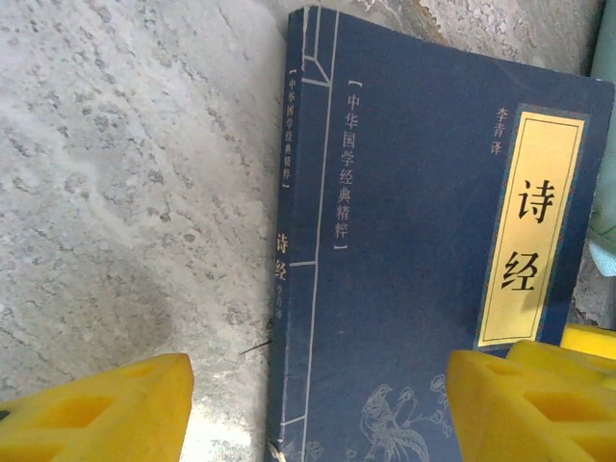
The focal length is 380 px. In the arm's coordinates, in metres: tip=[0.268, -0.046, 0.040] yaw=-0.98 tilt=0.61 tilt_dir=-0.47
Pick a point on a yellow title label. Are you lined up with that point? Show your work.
Yellow title label: at (532, 231)
Going straight down, the gripper lands at: (282, 342)
Error right in the picture ≈ 0.103 m
Error up in the picture ≈ 0.025 m
Picture right, in the arm's axes = (cos(yaw), sin(yaw)) = (cos(-0.98), sin(-0.98)) = (0.557, -0.830)
Picture up, in the arm's axes = (-sin(yaw), cos(yaw)) = (0.830, 0.557)
Move = error right * picture right + error up * picture up = 0.103 * (0.557, -0.830) + 0.025 * (0.830, 0.557) = (0.078, -0.072) m
New position = tip + move = (0.268, -0.046) + (0.078, -0.072) = (0.346, -0.118) m
Length of the move = sqrt(0.078^2 + (-0.072)^2) = 0.106 m
Lined up (within 0.02 m)? 0.106 >= 0.02, so no
